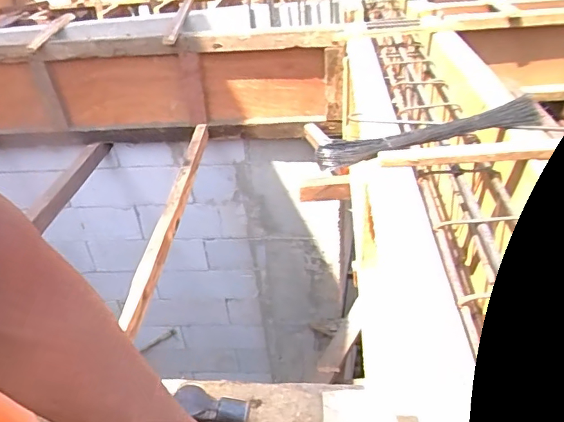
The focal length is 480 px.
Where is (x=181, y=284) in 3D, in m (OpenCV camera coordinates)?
(-0.532, 0.388, 2.541)

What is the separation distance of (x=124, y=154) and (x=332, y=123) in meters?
0.900

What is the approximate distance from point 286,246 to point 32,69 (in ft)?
4.341

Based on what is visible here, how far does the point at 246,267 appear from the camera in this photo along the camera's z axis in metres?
2.370

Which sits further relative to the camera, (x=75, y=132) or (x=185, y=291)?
(x=185, y=291)

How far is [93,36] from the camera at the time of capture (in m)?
1.923

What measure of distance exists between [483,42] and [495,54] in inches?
3.23

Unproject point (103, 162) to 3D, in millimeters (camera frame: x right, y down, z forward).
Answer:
(-781, -213, 2097)

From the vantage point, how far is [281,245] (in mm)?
2273

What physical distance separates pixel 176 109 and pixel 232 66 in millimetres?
298

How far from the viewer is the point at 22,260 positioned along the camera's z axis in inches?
10.48

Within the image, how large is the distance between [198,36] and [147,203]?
2.876 ft

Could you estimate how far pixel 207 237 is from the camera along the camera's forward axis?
2.294 m

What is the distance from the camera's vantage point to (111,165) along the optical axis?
2108mm

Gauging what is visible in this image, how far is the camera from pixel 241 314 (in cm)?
269.7

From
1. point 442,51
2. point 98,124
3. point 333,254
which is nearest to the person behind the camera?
point 442,51

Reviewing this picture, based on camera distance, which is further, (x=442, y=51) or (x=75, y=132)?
(x=75, y=132)

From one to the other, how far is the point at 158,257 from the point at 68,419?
1.048 metres

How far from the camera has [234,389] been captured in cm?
48.4

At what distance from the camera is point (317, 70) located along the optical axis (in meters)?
1.752

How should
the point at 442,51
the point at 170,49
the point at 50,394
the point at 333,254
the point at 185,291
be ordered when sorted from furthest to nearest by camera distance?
1. the point at 185,291
2. the point at 333,254
3. the point at 170,49
4. the point at 442,51
5. the point at 50,394

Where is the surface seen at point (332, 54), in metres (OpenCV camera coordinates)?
(0.176, -0.546, 1.667)

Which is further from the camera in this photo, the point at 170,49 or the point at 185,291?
the point at 185,291
